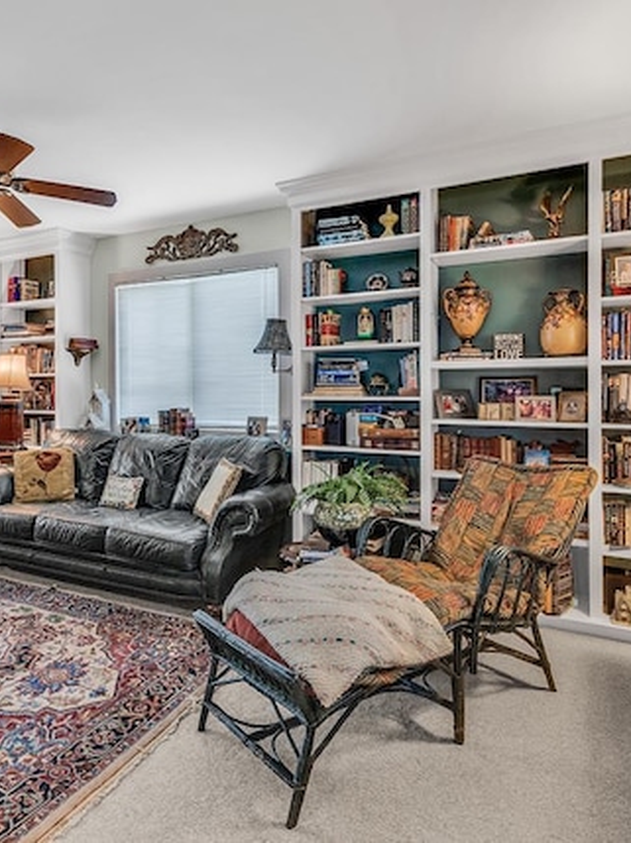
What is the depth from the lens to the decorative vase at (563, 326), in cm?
318.8
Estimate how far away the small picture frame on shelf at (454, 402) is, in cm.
356.8
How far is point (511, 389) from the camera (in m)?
3.494
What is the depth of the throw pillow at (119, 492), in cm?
407.8
